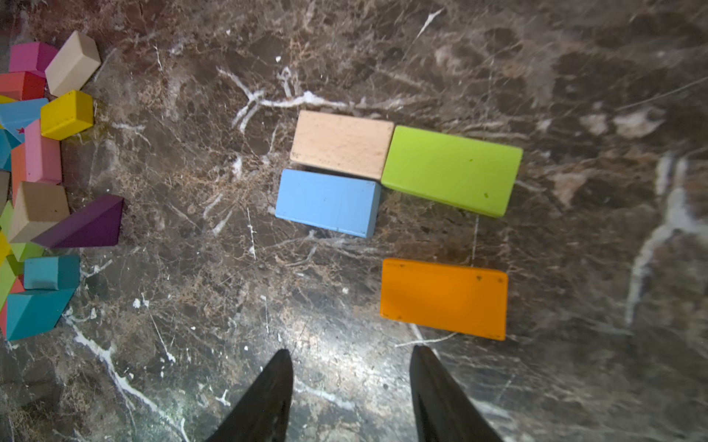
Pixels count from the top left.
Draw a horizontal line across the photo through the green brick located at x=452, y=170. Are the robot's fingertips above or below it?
below
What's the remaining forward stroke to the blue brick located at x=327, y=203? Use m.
roughly 0.07 m
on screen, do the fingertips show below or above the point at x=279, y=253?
below
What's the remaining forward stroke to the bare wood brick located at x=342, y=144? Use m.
roughly 0.08 m
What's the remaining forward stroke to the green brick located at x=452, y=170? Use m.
roughly 0.06 m
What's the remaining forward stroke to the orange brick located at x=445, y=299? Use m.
roughly 0.03 m
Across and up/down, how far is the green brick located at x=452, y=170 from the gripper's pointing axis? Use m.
right: 0.05 m; up: 0.05 m
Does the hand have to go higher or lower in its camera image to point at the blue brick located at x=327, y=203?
up
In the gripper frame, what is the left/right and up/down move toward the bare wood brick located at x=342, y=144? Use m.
left: 0.01 m; up: 0.06 m
